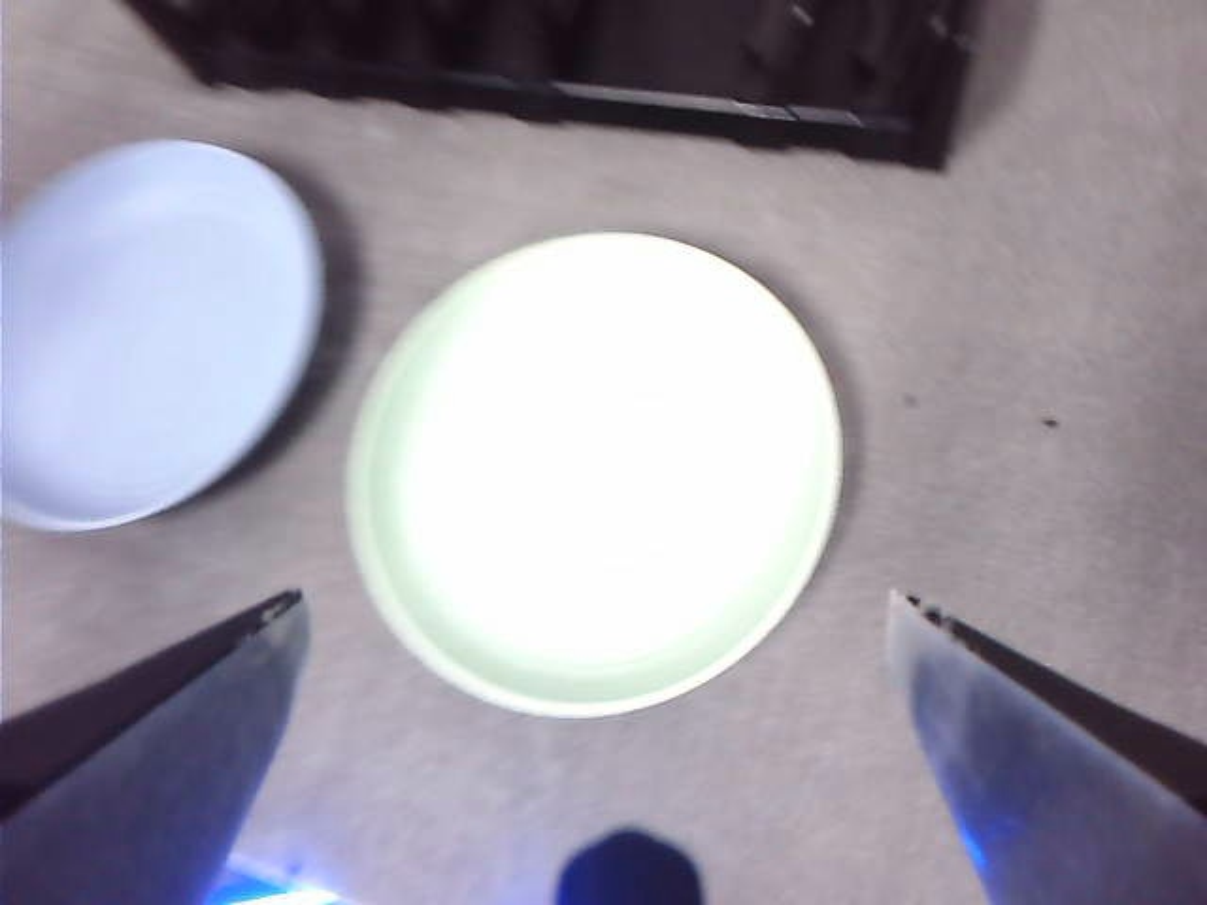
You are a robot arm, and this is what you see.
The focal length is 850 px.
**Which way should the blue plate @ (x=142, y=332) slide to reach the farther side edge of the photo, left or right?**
right

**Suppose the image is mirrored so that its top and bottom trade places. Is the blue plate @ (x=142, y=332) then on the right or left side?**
left

